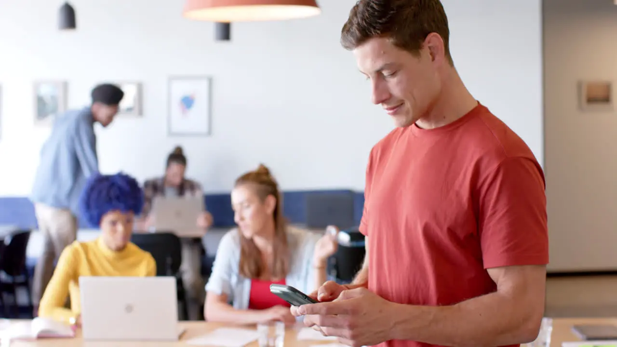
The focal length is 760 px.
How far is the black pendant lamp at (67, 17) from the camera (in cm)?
671.1
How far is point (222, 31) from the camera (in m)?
6.871
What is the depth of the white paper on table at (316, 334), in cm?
303.7
